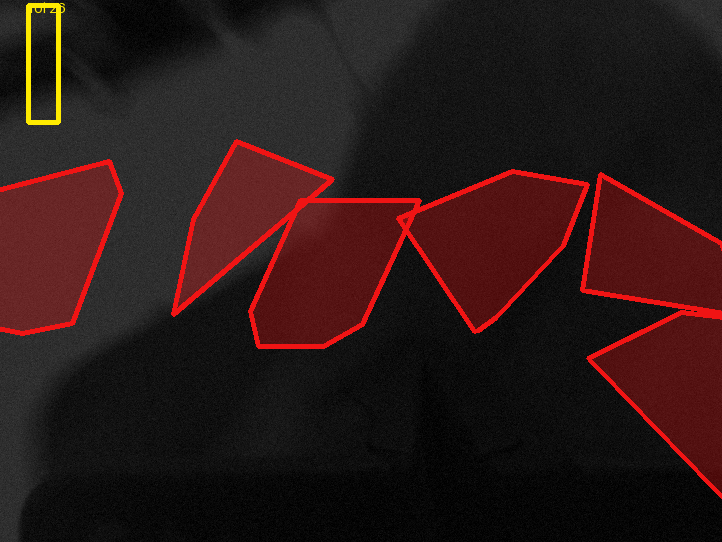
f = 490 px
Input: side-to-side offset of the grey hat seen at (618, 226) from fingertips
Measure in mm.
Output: The side-to-side move that centers the gripper on the grey hat seen at (618, 226) is 49 mm right.
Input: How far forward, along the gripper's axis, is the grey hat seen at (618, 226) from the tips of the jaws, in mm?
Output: The forward distance from the fingertips along the gripper's axis to the grey hat seen at (618, 226) is 20 mm.
